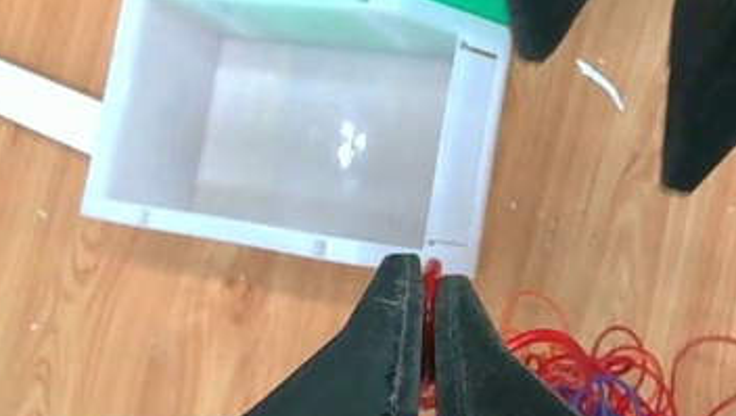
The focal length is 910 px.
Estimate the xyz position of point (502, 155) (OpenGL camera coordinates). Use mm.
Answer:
(68, 26, -447)

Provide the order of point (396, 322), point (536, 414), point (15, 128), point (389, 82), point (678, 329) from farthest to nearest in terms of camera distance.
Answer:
point (15, 128), point (389, 82), point (678, 329), point (396, 322), point (536, 414)

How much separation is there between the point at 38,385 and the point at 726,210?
0.384 meters

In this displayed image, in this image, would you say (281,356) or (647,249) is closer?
(647,249)

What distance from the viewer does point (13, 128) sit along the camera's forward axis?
552mm

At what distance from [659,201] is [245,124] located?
0.729ft

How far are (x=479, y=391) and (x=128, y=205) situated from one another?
0.357 m

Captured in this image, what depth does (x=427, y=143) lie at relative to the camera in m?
0.460

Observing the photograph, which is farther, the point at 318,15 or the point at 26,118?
the point at 26,118

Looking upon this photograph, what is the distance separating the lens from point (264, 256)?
0.487 m

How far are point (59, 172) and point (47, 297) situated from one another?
2.85 inches

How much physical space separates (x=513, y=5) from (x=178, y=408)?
12.62 inches

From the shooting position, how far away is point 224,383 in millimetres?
487

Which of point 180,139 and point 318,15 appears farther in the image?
point 180,139

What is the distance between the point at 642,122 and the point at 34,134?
35.0cm

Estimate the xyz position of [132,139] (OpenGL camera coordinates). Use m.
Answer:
(-0.113, 0.034, -0.447)

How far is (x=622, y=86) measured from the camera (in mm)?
429

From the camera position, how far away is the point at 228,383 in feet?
1.597

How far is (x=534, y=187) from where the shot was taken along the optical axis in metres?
0.439

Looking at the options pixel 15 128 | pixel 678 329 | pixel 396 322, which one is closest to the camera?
pixel 396 322

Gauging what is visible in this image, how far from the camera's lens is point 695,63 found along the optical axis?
0.194 metres

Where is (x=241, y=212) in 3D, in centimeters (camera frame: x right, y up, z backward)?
(-6.7, -0.2, -49.2)

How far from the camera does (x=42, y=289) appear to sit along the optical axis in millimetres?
533
